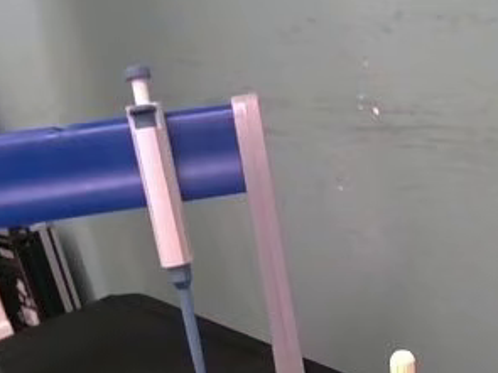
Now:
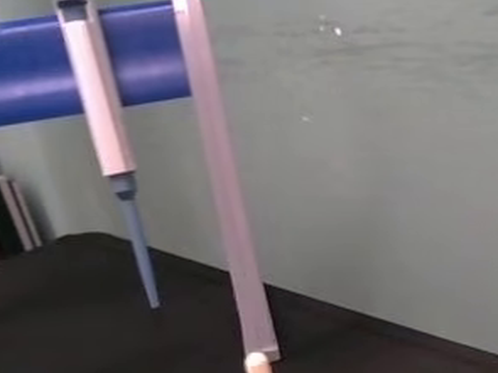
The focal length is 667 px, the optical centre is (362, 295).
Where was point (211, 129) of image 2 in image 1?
[263, 223]
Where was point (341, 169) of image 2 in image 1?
[374, 238]
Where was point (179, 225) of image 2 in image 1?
[212, 279]
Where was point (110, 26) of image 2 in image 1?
[174, 128]
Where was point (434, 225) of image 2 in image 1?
[464, 297]
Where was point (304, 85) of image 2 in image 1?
[341, 158]
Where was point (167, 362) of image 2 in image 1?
out of view
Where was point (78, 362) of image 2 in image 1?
out of view
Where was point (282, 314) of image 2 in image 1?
out of view
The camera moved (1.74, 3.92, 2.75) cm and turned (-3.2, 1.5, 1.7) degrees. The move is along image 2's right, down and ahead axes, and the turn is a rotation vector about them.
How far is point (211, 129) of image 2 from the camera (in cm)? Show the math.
In image 1: (263, 223)
Lens distortion: small
Corrected for the turn = (263, 223) rotated by (3.2, -1.5, -1.7) degrees = (242, 188)
Parallax in y = 188 - 129 = 59 px
Pixels from centre = 188 - 295 = -107 px
Depth = (focal length * move down - pixels from centre * move ahead) / parallax = (667 * 3.92 - (-107) * 2.75) / 59 = (2614.64 - (-294.25)) / 59 = 2908.89 / 59 = 49.3 cm
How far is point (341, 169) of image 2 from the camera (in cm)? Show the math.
In image 1: (374, 238)
Lens distortion: small
Corrected for the turn = (374, 238) rotated by (3.2, -1.5, -1.7) degrees = (354, 200)
Parallax in y = 200 - 169 = 31 px
Pixels from centre = 200 - 295 = -95 px
Depth = (focal length * move down - pixels from centre * move ahead) / parallax = (667 * 3.92 - (-95) * 2.75) / 31 = (2614.64 - (-261.25)) / 31 = 2875.89 / 31 = 92.8 cm
